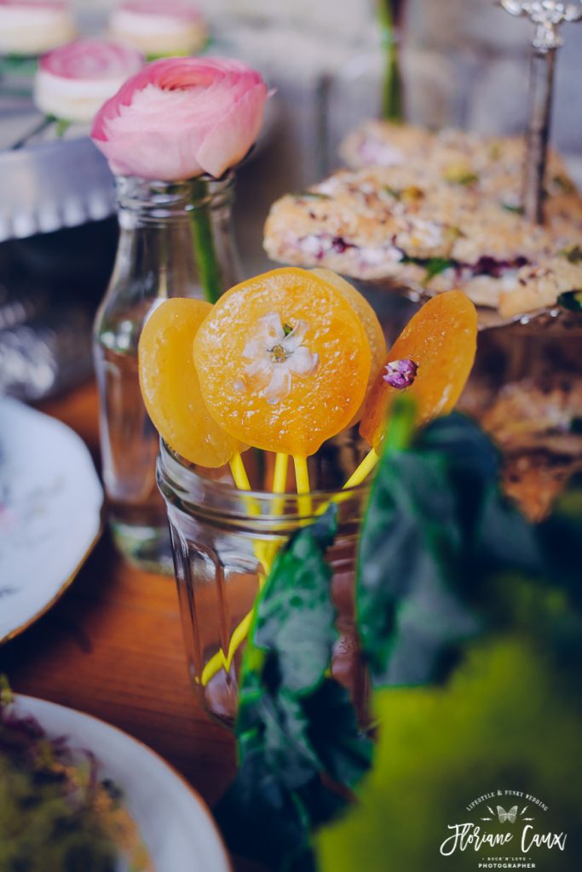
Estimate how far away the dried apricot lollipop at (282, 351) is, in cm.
27.6
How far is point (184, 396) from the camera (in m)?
0.294
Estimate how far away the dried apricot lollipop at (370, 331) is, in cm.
30.0
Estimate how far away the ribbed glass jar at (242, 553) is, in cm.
31.8
